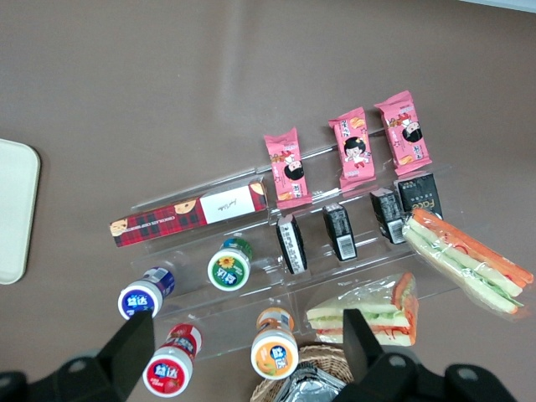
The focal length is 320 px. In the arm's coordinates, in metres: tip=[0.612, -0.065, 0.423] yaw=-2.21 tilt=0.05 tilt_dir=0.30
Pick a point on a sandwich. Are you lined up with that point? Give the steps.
Sandwich: pixel (488, 276)
Going straight down, the gripper lands at: (276, 208)
Offset right in the image ≈ 0.237 m
Offset up in the image ≈ -0.053 m
Image right, in the arm's axes = (cos(yaw), sin(yaw)) = (cos(-2.21), sin(-2.21)) = (-0.597, -0.803)
Image up, in the arm's axes = (-sin(yaw), cos(yaw)) = (0.803, -0.597)
Move = offset right × image right + offset up × image up = 0.237 × (-0.597, -0.803) + (-0.053) × (0.803, -0.597) = (-0.184, -0.159) m
Goal = tip + move = (0.612, -0.065) + (-0.184, -0.159) = (0.428, -0.224) m
Length of the move = √((-0.184)² + (-0.159)²) = 0.243 m
Lined up (within 0.02 m)? 0.243 ≥ 0.02, so no
